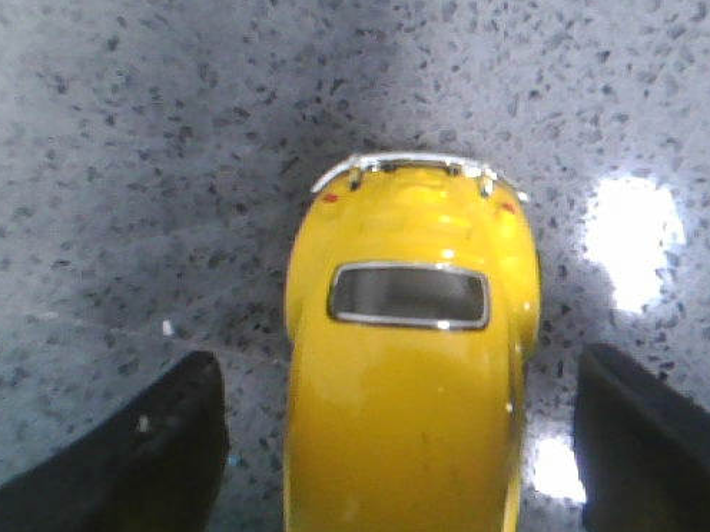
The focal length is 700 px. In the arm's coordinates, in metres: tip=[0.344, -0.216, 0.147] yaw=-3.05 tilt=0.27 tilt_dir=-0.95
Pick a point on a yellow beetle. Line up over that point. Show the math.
Yellow beetle: at (412, 295)
Going straight down, the gripper lands at: (390, 432)
Error right in the picture ~ 0.003 m
Error up in the picture ~ 0.023 m
Picture right, in the arm's axes = (cos(yaw), sin(yaw)) = (cos(-3.05), sin(-3.05)) = (-0.996, -0.091)
Picture up, in the arm's axes = (-sin(yaw), cos(yaw)) = (0.091, -0.996)
Move = error right * picture right + error up * picture up = 0.003 * (-0.996, -0.091) + 0.023 * (0.091, -0.996) = (-0.001, -0.023) m
Target = tip + move = (0.344, -0.216) + (-0.001, -0.023) = (0.343, -0.239) m
Length of the move = sqrt((-0.001)**2 + (-0.023)**2) = 0.023 m
Lined up before the move (within 0.02 m)? 0.023 >= 0.02, so no
